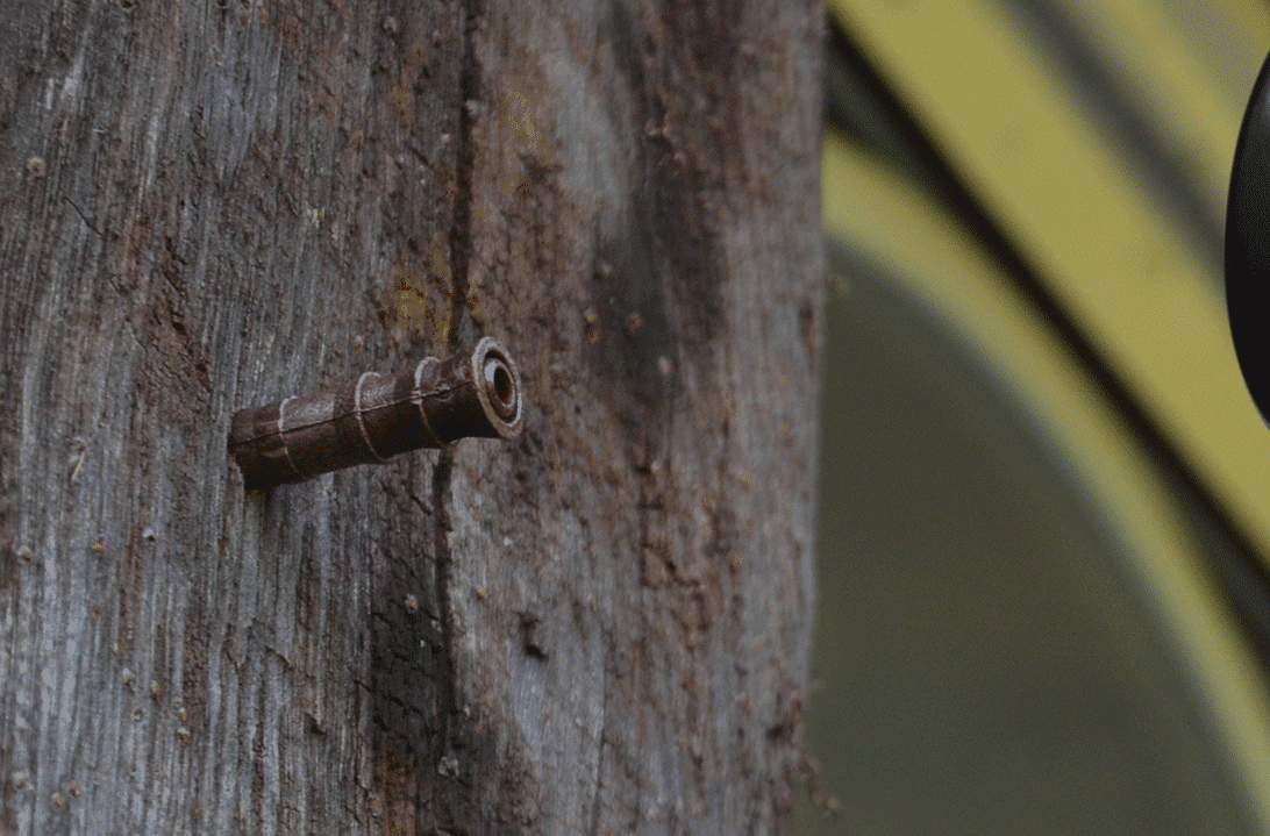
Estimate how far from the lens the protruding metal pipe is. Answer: 43 centimeters
